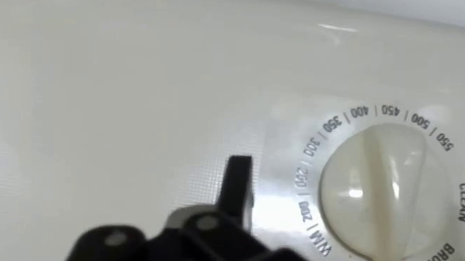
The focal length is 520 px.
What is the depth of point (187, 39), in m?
0.224
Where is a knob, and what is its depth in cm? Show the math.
Pixel: (385, 184)
Endpoints: (354, 135), (414, 253)
Size in the image = sqrt((414 - 354)^2 + (253 - 135)^2) = 132 px
Real size: about 5.2 cm
Distance = focal length * real size / size in the image = 520 * 5.2 / 132 = 20.5 cm
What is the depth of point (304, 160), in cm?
21.1
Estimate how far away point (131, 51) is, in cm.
22.0
